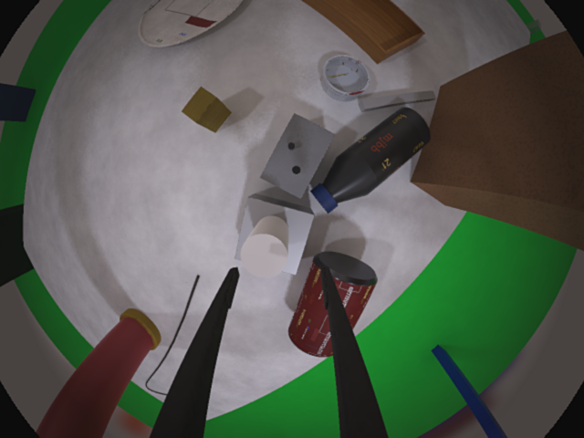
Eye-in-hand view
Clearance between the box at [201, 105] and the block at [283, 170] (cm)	7.2
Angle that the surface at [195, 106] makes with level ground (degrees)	0
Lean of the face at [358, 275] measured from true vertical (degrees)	1
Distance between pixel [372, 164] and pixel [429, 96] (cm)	14.9
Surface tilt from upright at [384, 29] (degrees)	90
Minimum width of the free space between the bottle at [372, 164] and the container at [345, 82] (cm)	3.9
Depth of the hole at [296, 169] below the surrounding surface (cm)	1.1
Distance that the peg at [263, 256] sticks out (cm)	6.2
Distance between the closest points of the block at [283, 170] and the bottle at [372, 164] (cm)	0.6
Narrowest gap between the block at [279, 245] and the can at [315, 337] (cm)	1.3
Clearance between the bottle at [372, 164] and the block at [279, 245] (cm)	1.1
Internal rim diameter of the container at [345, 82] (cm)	4.8
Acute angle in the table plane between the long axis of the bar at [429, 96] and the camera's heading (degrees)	72
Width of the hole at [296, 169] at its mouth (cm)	0.8
